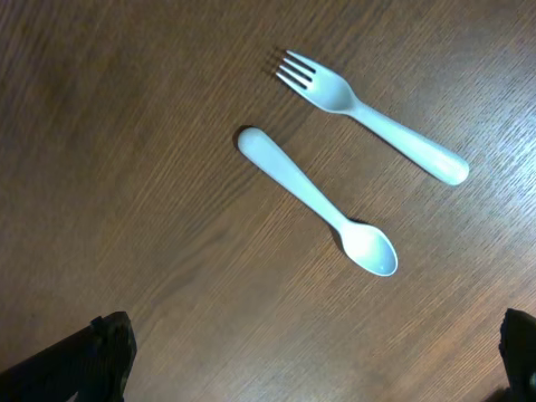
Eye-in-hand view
Looking at the wrist camera feed, what's the up/down separation between the fork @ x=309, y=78 and the gripper's pointing line? Answer in a sentence. The fork is 43 mm up.
If the gripper moves 400 mm in the direction it points, is it still short of the fork, or not? no
